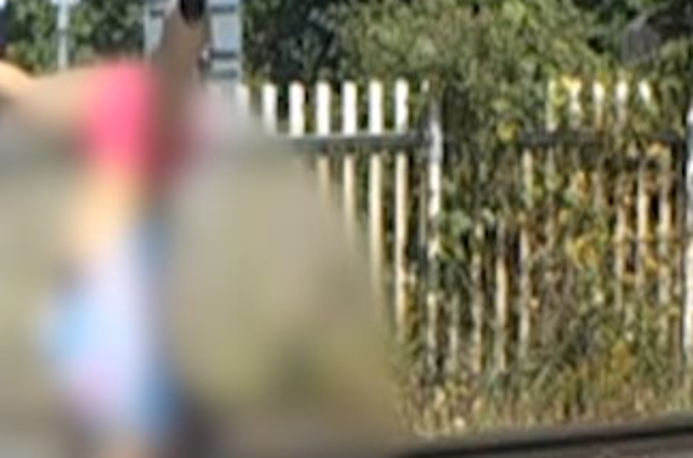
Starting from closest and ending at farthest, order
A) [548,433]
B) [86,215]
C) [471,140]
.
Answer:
[86,215] → [548,433] → [471,140]

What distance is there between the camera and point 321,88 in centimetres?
1284

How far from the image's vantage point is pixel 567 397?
1301 centimetres

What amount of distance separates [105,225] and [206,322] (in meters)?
0.03

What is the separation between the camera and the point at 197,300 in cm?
67

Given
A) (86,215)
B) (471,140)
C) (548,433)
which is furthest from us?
(471,140)

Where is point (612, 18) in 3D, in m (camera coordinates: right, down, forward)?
(1.56, -1.24, 15.90)

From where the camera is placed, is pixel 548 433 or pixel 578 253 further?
pixel 578 253

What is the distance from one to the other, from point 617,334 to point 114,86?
1295cm

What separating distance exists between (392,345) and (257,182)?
199mm

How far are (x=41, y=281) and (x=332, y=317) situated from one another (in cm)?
7

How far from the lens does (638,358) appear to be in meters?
13.4

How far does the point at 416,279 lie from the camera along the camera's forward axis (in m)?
10.5

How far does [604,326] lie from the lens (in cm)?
1364

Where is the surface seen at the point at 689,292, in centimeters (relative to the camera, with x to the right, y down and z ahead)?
(181, 33, 1428)

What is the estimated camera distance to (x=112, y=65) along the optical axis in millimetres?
702

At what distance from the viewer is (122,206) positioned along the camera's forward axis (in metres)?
0.66

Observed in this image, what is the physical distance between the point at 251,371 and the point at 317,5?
19030mm

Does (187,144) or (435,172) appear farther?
(435,172)

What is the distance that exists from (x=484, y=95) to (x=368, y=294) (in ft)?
42.1

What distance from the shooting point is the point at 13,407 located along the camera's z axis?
2.21 feet

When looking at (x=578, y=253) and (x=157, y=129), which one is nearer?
(x=157, y=129)

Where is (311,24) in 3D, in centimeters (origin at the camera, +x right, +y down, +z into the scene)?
(-25, -143, 1900)
